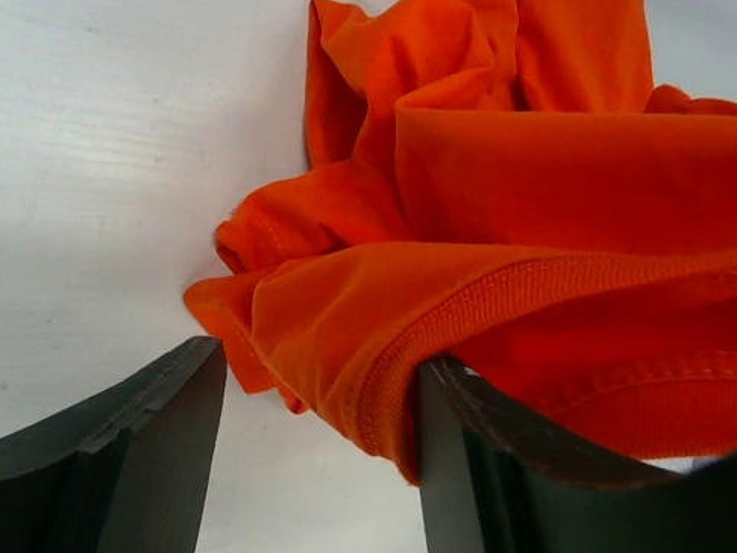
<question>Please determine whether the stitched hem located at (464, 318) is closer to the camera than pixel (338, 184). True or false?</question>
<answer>true</answer>
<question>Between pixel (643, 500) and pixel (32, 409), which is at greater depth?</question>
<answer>pixel (32, 409)</answer>
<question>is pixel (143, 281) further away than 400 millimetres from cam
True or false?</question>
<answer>false</answer>
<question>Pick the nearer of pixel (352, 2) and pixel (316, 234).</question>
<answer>pixel (316, 234)</answer>
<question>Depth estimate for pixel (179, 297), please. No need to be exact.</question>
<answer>227 millimetres</answer>
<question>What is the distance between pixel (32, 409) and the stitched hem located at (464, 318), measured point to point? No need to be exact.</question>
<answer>159 millimetres</answer>
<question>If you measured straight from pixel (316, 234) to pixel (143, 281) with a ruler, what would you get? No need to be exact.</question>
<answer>67 millimetres</answer>
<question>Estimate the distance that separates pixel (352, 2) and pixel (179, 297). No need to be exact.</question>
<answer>149 millimetres</answer>
